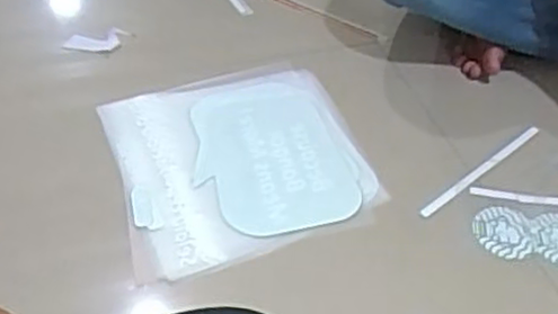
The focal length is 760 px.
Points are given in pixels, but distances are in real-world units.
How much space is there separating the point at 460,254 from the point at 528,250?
75mm

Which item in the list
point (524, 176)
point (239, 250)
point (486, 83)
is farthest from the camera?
point (486, 83)

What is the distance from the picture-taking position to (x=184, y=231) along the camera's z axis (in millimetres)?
761

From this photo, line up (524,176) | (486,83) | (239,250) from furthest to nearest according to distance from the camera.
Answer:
(486,83) → (524,176) → (239,250)

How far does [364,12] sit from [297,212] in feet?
1.12

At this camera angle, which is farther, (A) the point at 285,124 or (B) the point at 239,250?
(A) the point at 285,124

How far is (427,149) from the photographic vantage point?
0.88m

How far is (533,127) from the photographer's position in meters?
0.91

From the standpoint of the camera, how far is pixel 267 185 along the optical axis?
818mm

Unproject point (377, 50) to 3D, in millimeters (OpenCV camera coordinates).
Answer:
(138, -151, 1059)

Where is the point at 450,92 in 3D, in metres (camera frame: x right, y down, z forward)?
(0.218, -0.082, 0.958)

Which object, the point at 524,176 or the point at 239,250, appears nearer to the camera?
the point at 239,250

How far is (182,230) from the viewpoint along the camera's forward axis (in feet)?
2.50

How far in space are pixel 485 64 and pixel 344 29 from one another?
20.9 cm

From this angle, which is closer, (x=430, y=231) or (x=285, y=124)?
(x=430, y=231)

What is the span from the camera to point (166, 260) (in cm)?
74.5

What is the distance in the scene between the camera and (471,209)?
81.8 cm

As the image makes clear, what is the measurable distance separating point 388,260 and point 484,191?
0.519 feet

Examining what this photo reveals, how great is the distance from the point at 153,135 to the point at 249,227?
16.7cm

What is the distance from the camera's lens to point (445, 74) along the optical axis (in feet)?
3.24

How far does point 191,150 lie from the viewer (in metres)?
0.85

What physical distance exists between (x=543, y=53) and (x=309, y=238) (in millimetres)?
417

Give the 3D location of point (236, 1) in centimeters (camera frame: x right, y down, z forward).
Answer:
(-5.8, -21.3, 102.8)
